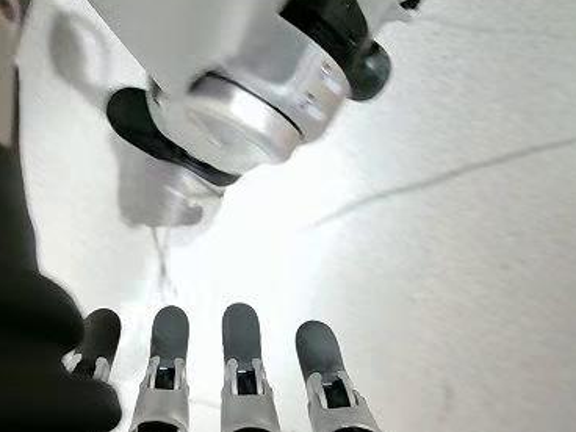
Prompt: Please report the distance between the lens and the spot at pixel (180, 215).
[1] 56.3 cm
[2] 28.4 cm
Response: 1

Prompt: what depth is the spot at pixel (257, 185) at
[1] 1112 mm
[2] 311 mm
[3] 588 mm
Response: 3

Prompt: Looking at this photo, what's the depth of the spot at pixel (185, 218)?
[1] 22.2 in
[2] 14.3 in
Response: 1

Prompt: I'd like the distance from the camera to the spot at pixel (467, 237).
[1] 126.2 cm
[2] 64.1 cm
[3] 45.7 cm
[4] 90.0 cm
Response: 2

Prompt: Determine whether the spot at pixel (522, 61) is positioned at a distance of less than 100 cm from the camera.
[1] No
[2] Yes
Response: 2

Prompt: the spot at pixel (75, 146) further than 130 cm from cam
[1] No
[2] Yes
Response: 1

